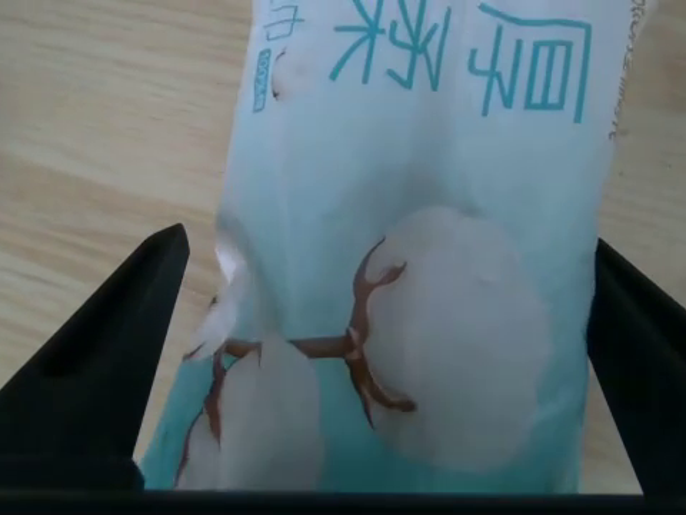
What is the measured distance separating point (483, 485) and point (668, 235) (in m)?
0.120

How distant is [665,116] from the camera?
160 millimetres

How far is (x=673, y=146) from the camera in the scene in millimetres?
158

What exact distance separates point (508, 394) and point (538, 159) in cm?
4.5

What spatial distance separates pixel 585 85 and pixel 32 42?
216 mm

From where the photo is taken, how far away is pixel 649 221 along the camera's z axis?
156 millimetres

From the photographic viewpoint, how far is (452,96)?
0.304 ft

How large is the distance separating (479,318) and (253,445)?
5.0 centimetres

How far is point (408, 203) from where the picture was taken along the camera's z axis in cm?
9.1

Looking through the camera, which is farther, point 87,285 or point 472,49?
point 87,285

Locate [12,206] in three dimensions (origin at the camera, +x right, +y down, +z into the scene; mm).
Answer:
(-134, -21, 185)

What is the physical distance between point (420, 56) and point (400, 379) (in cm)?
6.4

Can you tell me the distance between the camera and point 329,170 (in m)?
0.092

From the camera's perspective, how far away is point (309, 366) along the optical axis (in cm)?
8.7

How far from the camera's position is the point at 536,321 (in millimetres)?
85

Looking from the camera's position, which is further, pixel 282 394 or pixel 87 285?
pixel 87 285

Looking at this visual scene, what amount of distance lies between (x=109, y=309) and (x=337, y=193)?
0.049 metres

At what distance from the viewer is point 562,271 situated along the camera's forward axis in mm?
87

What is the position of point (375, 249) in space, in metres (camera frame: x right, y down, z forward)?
(0.006, -0.001, 0.090)

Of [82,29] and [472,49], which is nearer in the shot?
[472,49]

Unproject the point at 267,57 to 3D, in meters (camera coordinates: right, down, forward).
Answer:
(-0.016, -0.043, 0.099)
